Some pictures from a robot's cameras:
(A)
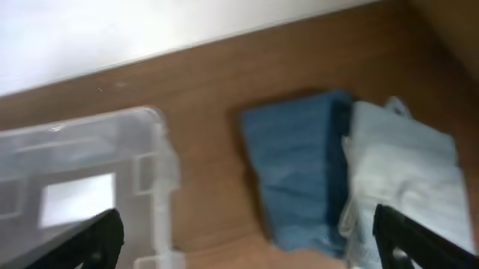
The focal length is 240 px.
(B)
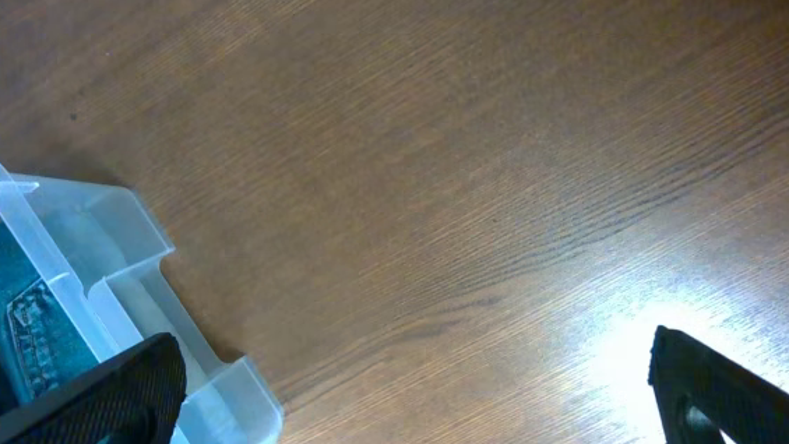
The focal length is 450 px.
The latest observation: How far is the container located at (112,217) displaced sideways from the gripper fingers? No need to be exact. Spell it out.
left twenty-two centimetres

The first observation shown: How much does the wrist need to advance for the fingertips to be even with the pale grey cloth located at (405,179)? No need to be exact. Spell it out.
twenty centimetres

